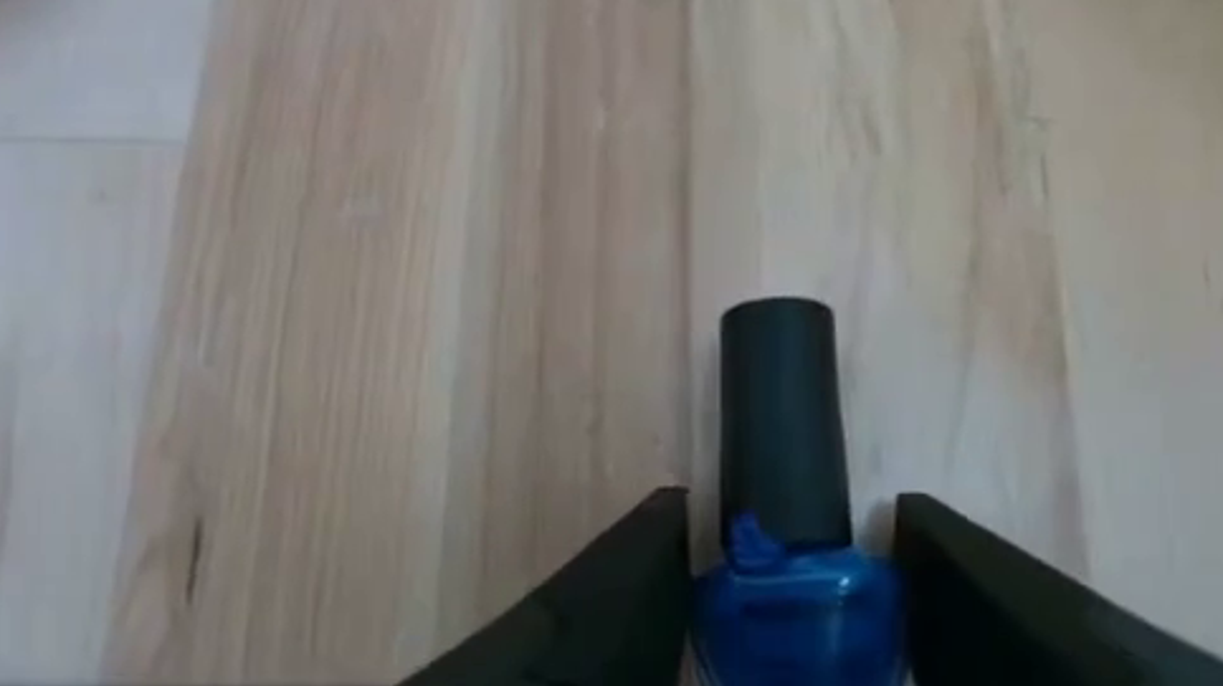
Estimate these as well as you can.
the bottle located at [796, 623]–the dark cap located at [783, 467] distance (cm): 2
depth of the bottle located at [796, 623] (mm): 90
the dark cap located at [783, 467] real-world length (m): 0.03
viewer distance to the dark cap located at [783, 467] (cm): 10
